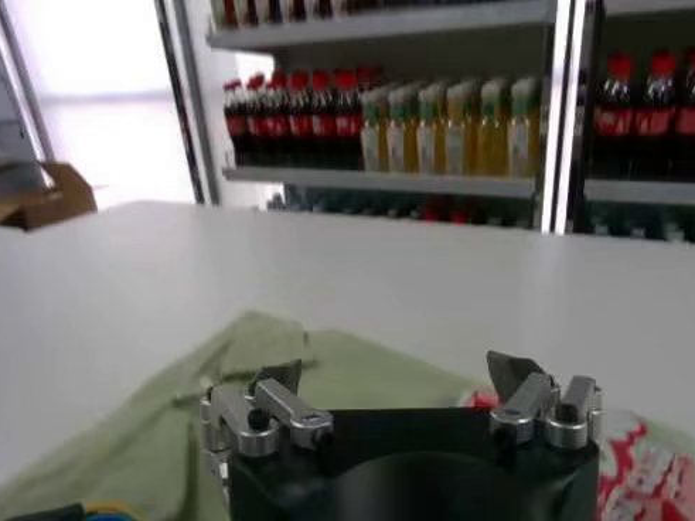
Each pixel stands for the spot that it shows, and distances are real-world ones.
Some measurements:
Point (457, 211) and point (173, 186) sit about 1.78 metres from each other.
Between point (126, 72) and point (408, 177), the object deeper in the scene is point (126, 72).
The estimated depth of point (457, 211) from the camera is 1.20 metres.
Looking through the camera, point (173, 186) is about 2.51 metres away.
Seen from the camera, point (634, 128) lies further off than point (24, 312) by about 0.41 metres.
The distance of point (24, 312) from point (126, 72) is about 2.25 metres.
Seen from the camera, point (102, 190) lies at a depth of 2.75 metres.
